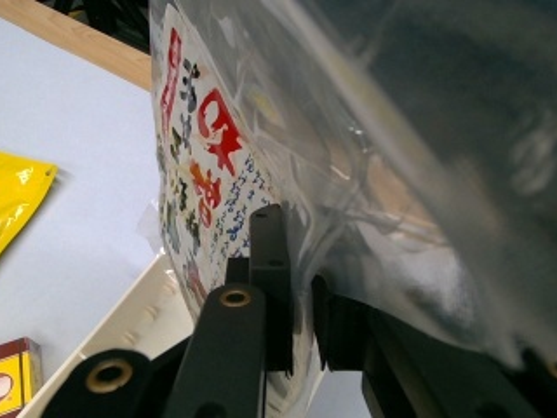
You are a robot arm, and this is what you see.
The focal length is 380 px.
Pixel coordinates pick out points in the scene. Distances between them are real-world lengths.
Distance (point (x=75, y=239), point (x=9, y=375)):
4.8 inches
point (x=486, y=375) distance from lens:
2.1 inches
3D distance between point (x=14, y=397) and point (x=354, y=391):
9.7 inches
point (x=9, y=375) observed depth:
9.9 inches
